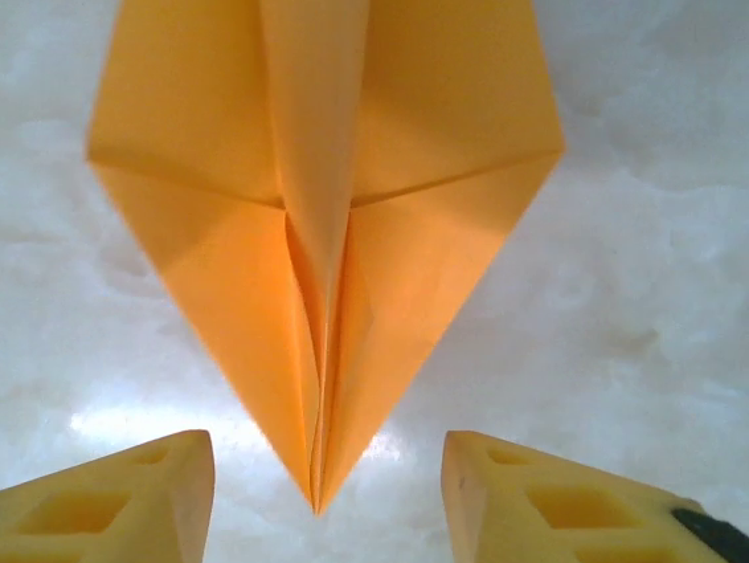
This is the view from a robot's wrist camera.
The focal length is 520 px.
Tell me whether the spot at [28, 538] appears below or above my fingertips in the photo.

Below

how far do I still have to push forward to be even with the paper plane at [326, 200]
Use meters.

Around 0.053m

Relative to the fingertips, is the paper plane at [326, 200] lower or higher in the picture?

Higher

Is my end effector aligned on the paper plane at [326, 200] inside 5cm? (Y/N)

Y

